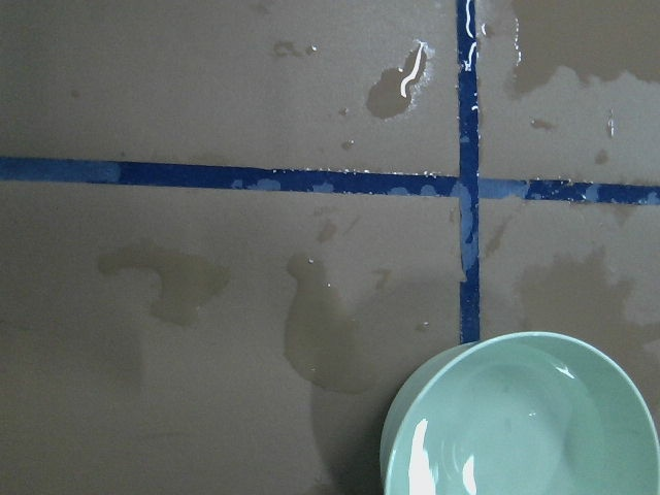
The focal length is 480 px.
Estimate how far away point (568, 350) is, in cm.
19.7
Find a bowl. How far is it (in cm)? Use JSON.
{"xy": [530, 413], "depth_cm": 22.7}
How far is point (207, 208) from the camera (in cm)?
21.0
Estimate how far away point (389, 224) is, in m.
0.225
